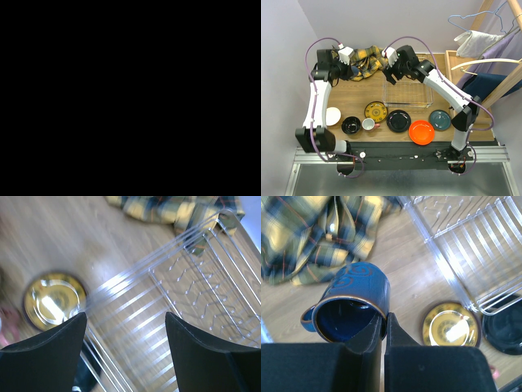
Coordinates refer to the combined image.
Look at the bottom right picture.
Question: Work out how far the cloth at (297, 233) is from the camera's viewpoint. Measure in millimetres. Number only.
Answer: 366

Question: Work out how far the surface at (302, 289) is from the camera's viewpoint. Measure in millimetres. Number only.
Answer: 407

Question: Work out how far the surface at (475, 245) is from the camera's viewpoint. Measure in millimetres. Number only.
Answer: 423

